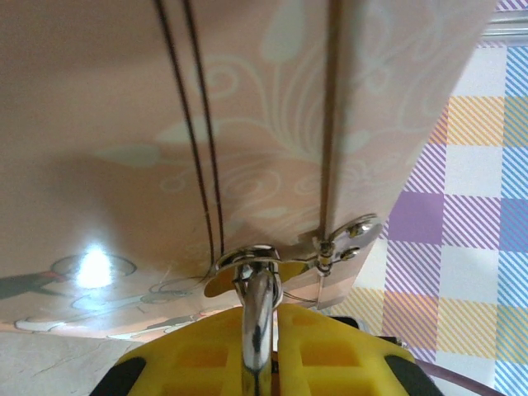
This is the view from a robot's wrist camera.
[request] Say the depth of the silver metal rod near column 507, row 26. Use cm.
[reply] 54.4 cm
